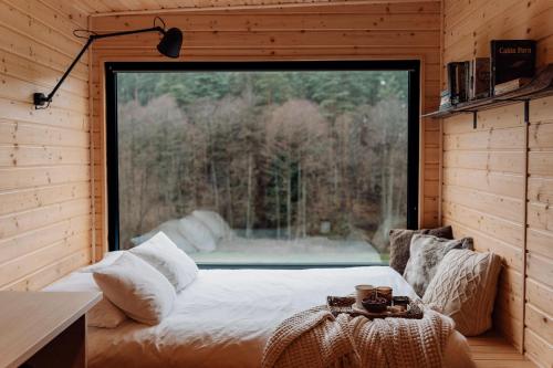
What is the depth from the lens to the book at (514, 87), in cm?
239.5
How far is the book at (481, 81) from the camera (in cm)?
285.0
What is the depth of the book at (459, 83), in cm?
312.7
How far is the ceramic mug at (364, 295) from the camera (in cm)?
252.0
